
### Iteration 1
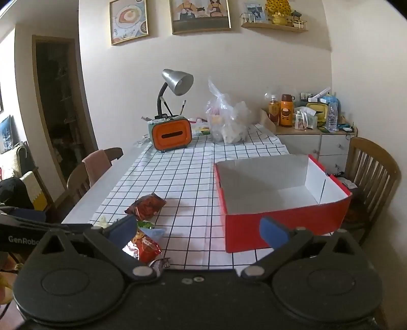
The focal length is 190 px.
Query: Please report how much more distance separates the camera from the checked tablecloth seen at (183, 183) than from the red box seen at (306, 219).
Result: 31.6 cm
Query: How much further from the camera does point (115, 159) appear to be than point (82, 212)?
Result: 52.2 cm
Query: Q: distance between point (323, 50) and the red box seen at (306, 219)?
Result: 133.3 cm

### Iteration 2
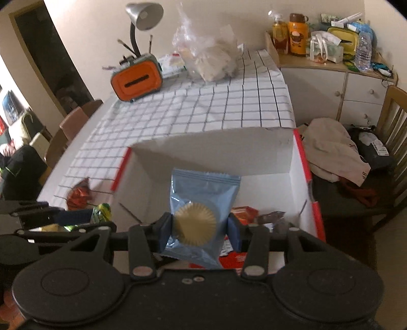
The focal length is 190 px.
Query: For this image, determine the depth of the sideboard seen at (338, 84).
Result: 54.0 cm

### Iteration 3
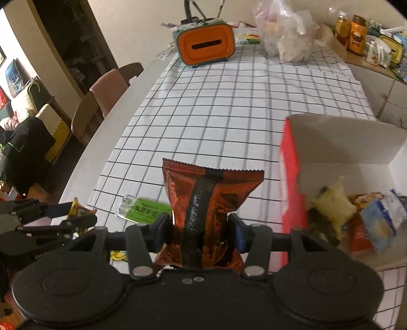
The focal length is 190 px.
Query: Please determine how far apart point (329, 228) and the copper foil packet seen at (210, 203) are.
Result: 21.6 cm
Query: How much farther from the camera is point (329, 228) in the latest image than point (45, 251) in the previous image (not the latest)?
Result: 12.1 cm
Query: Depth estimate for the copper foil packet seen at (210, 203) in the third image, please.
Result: 10.7 cm
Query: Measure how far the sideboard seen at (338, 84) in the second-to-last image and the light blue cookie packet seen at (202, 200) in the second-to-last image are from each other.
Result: 77.6 cm
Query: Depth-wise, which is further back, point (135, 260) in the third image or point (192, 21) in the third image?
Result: point (192, 21) in the third image
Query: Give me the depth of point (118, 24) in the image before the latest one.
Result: 75.4 cm
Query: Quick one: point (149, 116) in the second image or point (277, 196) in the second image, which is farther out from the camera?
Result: point (149, 116) in the second image
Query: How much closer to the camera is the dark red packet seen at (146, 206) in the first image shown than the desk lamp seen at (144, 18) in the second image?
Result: 7.3 cm
